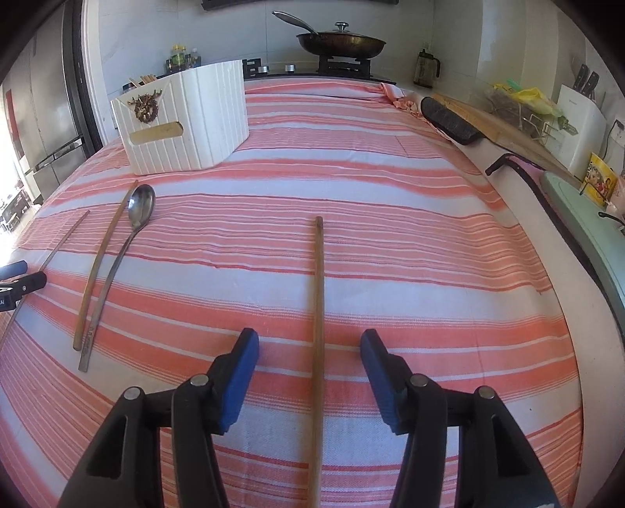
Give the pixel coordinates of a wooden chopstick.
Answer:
[98, 262]

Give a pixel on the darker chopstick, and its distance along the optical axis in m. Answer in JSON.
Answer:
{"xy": [318, 313], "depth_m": 0.133}

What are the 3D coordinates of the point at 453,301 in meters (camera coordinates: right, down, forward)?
(0.094, 0.020, 0.135)

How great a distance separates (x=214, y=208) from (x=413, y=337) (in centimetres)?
18.4

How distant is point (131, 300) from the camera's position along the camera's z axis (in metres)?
0.134

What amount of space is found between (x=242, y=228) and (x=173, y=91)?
0.577 ft

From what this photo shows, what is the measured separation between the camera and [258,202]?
0.655 ft

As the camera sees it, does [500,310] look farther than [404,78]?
No

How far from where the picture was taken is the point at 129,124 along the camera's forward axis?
194 mm

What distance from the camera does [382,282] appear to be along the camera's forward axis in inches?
5.74

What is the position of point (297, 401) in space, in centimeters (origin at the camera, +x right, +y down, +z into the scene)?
(-0.5, 6.3, 10.2)

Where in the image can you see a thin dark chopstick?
(61, 244)

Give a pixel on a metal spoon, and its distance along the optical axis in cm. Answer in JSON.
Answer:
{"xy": [129, 242], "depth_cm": 16.9}

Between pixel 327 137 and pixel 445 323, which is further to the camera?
pixel 327 137

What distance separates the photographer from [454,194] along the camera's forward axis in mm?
207

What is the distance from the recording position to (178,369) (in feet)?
0.358

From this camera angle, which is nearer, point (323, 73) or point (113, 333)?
point (113, 333)

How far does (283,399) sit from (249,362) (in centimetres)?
2.6

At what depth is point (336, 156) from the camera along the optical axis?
0.829ft

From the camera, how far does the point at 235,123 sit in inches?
10.10

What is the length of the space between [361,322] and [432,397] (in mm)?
68
